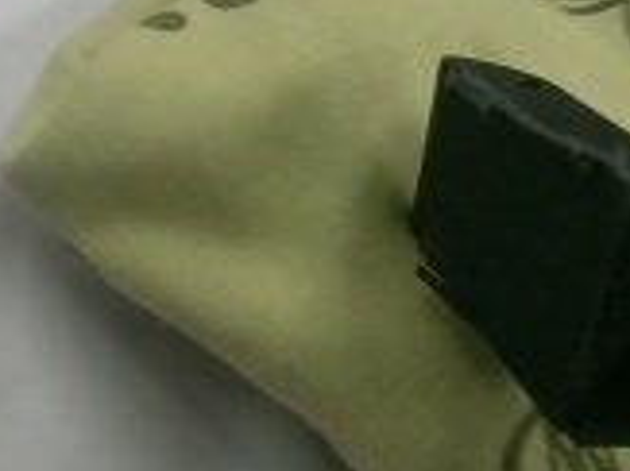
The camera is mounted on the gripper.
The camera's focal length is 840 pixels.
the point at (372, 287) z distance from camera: 0.102 meters.
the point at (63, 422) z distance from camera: 0.107 meters.
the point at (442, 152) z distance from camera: 0.102 meters.
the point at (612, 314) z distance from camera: 0.083 meters.
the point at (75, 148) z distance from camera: 0.089 meters.
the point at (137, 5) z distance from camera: 0.124 meters.
